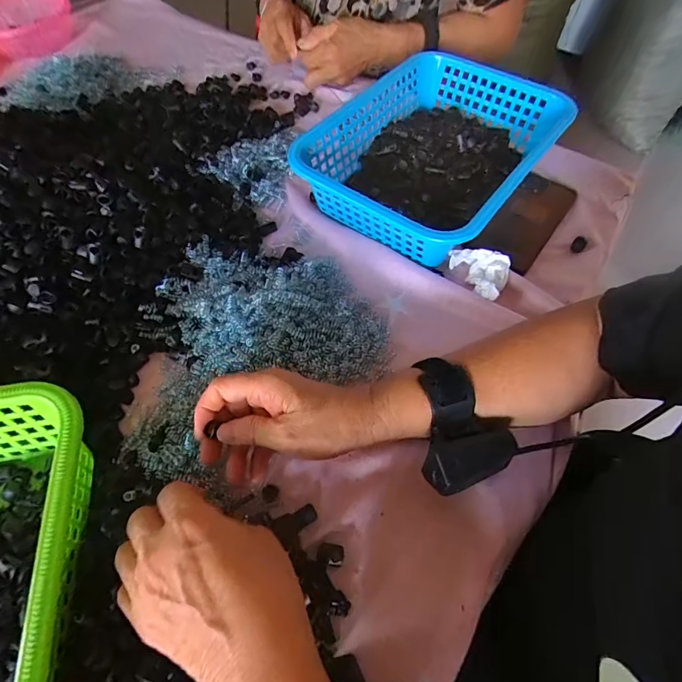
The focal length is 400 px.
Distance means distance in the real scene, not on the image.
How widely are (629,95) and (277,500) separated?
4.933 feet

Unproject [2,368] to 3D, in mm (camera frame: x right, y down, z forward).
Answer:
(-279, 23, 328)

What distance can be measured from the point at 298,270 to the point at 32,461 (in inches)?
11.20

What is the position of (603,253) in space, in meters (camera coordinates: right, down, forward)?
(0.297, -0.099, 0.450)

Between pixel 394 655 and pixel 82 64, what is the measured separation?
85.5 centimetres

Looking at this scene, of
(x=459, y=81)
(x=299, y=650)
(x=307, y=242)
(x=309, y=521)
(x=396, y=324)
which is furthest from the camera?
(x=459, y=81)

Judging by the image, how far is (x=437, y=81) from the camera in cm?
54.4

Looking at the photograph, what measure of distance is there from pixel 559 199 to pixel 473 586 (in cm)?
44.0

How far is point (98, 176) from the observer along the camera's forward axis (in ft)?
1.288

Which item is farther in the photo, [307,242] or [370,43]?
[370,43]

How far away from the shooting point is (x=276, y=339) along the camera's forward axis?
36.5 cm

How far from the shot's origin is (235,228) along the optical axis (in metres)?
0.450

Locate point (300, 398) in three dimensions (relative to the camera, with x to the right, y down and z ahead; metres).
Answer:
(-0.028, 0.041, 0.281)

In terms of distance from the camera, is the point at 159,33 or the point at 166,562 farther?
the point at 159,33

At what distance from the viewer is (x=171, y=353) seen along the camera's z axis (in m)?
0.385

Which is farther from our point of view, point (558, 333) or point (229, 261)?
point (229, 261)

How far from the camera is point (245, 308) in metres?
0.376

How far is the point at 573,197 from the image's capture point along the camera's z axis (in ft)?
1.597

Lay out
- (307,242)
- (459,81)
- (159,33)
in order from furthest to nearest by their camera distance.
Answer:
(159,33) > (459,81) > (307,242)

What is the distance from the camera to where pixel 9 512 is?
305 millimetres

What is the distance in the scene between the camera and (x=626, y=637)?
0.296m

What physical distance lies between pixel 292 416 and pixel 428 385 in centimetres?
10.5

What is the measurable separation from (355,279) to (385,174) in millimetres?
157
